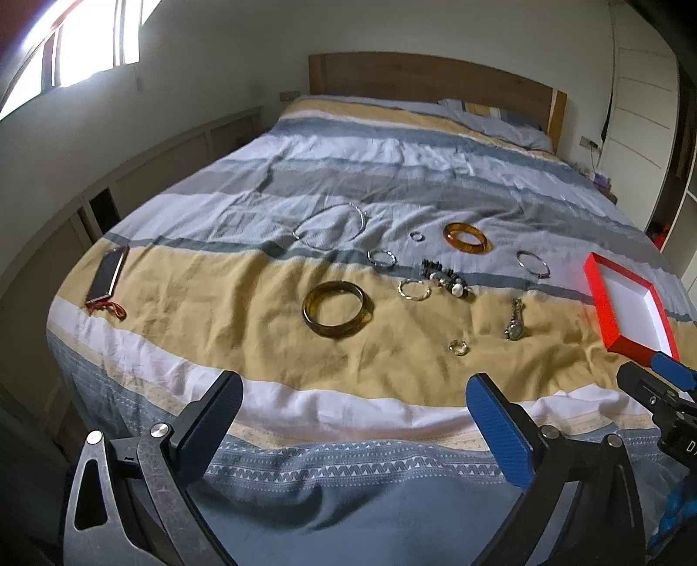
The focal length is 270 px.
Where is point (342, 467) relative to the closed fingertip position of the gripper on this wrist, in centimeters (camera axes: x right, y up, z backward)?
(-0.9, -8.9, -3.5)

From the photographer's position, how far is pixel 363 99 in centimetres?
130.1

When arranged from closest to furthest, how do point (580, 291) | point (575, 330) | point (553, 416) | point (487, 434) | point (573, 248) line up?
point (487, 434), point (553, 416), point (575, 330), point (580, 291), point (573, 248)

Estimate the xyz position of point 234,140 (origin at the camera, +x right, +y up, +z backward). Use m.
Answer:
(-0.862, 1.115, -1.547)

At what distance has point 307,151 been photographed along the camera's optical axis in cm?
75.9

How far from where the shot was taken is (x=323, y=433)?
208 mm

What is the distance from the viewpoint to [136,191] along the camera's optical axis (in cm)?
90.4

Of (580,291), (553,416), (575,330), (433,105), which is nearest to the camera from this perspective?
(553,416)

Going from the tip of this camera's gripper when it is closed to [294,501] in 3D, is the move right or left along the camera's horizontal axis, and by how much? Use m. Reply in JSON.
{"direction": "left", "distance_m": 0.043}

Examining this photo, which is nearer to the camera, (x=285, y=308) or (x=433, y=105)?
(x=285, y=308)

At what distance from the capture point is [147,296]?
31.3cm

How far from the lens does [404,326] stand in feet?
0.916

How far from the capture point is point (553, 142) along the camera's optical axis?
1.292m

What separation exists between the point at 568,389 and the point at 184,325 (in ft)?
1.518

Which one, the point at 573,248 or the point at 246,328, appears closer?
the point at 246,328

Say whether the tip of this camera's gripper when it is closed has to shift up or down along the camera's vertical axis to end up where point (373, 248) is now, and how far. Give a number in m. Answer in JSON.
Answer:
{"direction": "up", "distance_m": 0.105}

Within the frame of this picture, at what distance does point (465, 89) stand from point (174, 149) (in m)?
1.831

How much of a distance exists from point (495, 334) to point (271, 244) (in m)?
0.325

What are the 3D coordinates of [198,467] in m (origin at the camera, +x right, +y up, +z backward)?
(-0.049, -0.054, -0.061)

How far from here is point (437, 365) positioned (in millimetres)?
243

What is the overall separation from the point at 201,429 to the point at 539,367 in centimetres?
29.8

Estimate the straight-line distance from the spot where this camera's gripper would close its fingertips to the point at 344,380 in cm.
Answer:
12.5

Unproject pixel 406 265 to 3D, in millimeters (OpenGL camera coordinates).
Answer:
(71, 42, -363)

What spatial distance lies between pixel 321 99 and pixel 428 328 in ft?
5.186

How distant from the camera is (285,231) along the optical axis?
0.410 meters

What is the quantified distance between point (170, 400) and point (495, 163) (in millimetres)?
1076
